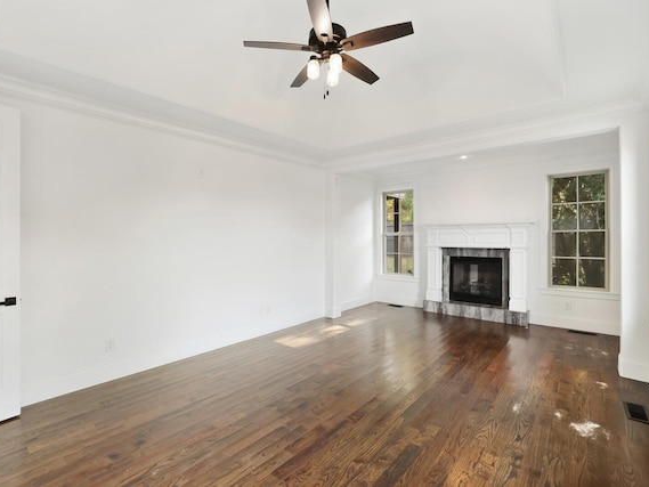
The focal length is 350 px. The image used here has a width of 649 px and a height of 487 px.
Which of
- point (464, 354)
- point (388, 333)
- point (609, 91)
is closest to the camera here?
point (609, 91)

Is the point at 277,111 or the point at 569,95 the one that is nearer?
the point at 569,95

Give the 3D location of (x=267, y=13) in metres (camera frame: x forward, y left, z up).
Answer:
(3.04, 0.51, 2.03)

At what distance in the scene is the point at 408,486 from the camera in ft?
6.65

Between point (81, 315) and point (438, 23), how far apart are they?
14.1ft

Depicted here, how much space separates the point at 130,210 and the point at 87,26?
1.66m

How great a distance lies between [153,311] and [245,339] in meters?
1.38

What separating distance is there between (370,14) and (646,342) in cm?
411

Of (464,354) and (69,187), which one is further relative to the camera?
(464,354)

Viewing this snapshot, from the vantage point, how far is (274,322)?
17.1 ft

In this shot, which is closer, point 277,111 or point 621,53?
point 621,53

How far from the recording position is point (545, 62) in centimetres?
314

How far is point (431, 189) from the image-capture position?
6.74m

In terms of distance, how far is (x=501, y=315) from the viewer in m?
5.83

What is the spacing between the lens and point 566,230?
560 centimetres

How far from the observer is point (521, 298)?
5705 mm

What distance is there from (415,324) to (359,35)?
14.7ft

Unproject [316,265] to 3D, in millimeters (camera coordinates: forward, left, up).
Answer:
(6018, 149, -377)

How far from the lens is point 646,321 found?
11.7ft

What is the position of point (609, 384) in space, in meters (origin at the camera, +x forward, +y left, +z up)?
(3.40, -2.72, -1.35)

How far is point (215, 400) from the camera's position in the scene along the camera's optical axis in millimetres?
3042

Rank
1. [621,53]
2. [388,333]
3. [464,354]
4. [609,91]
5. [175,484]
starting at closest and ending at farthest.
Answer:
[175,484] → [621,53] → [609,91] → [464,354] → [388,333]

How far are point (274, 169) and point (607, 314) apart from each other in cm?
529
